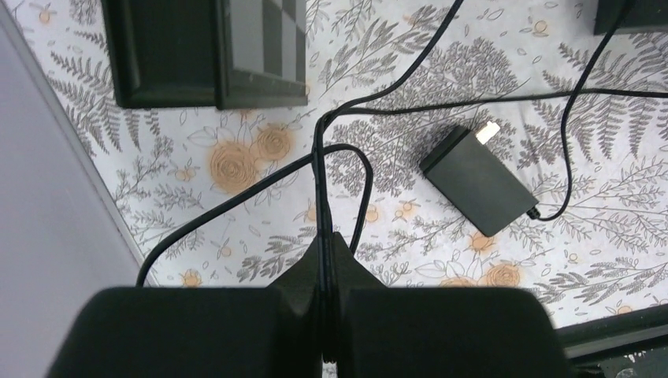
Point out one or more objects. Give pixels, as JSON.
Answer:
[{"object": "thin black wire", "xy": [319, 174]}]

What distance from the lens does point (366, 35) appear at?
0.807ft

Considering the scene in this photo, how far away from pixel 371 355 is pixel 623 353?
37.6cm

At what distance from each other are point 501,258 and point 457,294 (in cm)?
27.8

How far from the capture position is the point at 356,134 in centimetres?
26.5

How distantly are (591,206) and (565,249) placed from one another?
0.126 ft

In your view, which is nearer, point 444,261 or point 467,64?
point 467,64

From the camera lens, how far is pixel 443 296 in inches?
1.34

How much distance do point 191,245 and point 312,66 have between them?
0.623ft

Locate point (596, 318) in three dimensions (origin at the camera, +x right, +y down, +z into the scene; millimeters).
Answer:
(221, 107, 283)

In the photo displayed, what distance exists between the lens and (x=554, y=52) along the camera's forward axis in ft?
0.773

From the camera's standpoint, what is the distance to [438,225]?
0.910 feet

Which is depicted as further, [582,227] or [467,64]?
[582,227]

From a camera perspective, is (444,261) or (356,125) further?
(444,261)

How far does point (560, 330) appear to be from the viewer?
290 millimetres

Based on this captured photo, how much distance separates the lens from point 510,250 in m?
0.276

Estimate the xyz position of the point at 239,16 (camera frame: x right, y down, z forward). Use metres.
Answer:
(-0.036, -0.065, 0.125)

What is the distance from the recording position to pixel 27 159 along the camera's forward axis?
0.289 metres
